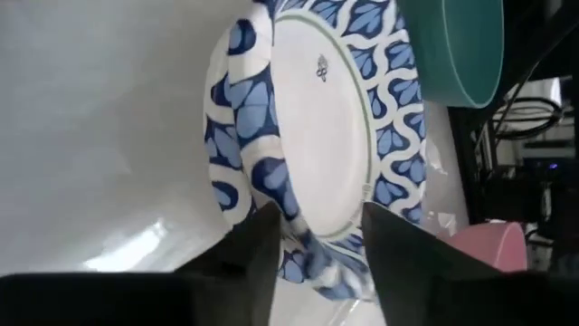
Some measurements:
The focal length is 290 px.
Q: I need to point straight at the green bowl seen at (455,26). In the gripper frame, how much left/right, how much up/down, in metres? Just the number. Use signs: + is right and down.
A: [0.164, -0.085]
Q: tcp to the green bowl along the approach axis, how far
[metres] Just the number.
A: 0.246
